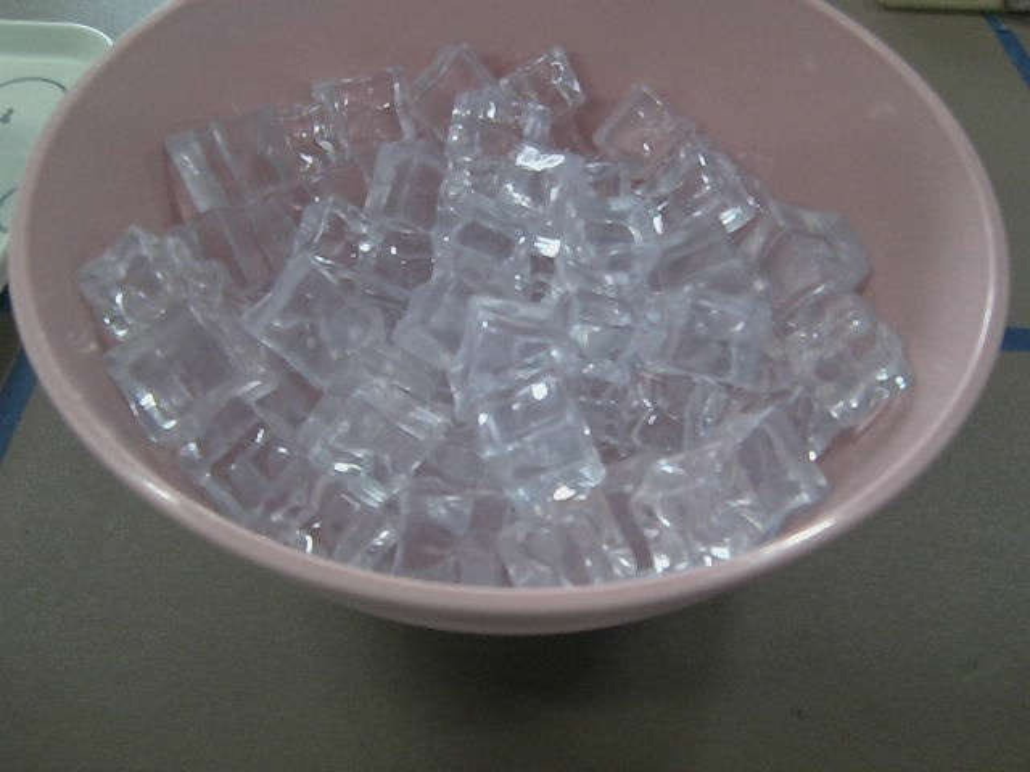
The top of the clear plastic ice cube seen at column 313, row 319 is 6.8 cm above the work surface.
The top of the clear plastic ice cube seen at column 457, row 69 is 7.1 cm above the work surface.
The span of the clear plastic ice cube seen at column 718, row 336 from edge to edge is 2.6 cm.
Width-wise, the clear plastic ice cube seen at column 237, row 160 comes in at 2.1 cm.
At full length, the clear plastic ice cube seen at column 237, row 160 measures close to 3.1 cm.
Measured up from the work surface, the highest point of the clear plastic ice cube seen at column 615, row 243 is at 6.7 cm.
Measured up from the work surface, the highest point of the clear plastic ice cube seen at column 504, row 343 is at 7.3 cm.
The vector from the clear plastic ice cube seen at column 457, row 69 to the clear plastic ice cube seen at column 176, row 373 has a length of 12.9 cm.
